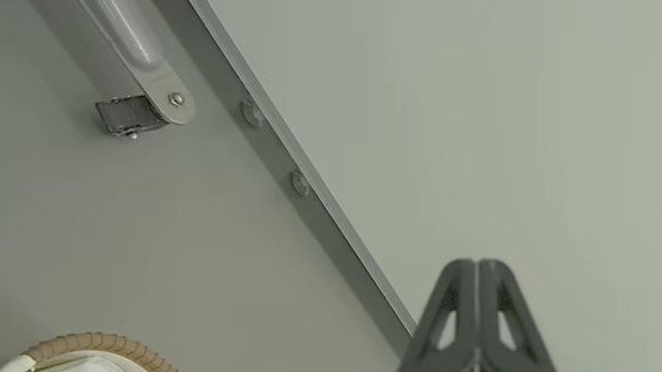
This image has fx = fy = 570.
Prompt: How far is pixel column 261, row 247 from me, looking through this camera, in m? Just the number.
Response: 0.752

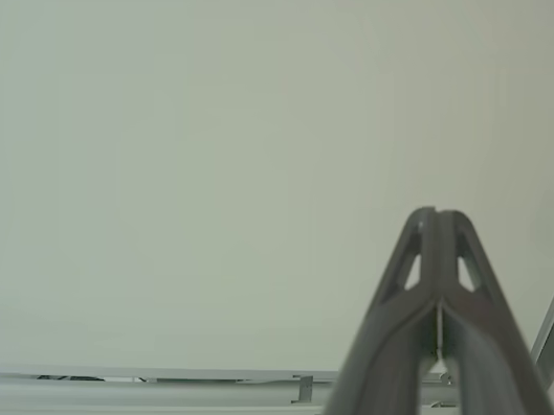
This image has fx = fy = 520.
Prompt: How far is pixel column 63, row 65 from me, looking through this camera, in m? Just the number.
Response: 0.663

